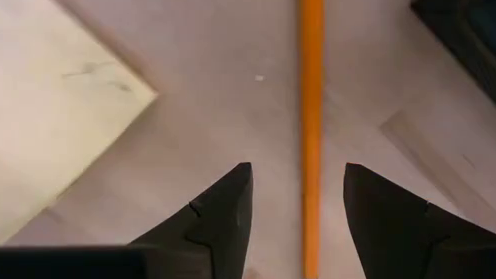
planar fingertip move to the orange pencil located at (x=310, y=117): Right: 0.4 centimetres, up: 1.3 centimetres
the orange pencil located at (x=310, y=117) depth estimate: 12.7 centimetres
